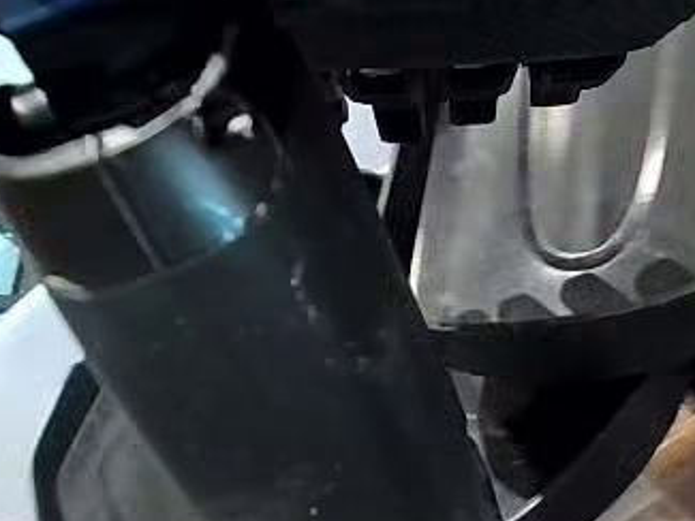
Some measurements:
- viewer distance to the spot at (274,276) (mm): 60
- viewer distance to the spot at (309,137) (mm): 62
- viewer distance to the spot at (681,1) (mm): 59
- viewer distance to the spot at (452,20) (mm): 61
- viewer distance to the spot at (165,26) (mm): 57
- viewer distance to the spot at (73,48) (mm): 57
